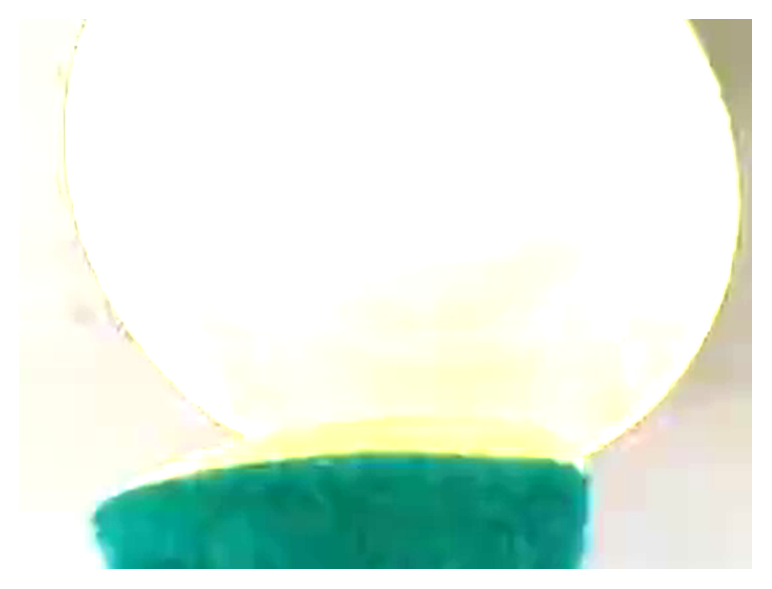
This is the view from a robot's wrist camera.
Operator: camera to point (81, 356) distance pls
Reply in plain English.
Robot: In camera coordinates, point (81, 356) has a depth of 26.8 cm.
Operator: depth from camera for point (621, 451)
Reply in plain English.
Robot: Along the camera's viewing axis, point (621, 451) is 24.7 cm out.
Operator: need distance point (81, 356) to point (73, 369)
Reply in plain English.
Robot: Measured point to point, point (81, 356) and point (73, 369) are 0.5 cm apart.
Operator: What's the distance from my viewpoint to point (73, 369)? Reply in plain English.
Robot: As far as I can tell, point (73, 369) is 27.1 cm from the camera.
